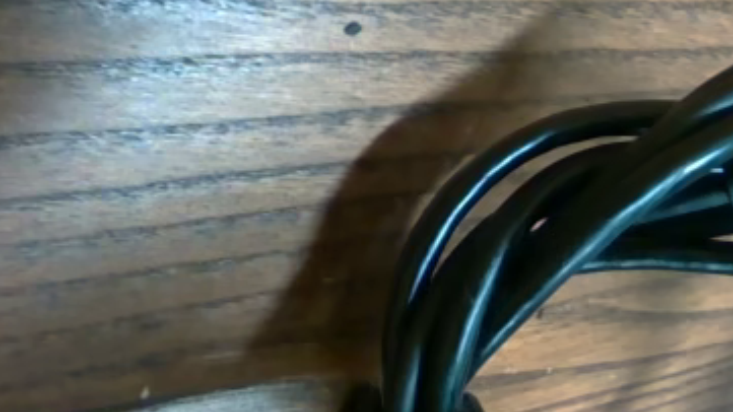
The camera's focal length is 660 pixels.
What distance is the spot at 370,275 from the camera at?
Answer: About 4.1 inches from the camera.
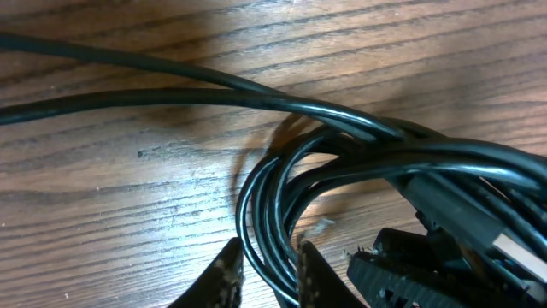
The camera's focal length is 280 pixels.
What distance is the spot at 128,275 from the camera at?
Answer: About 5.0 inches from the camera.
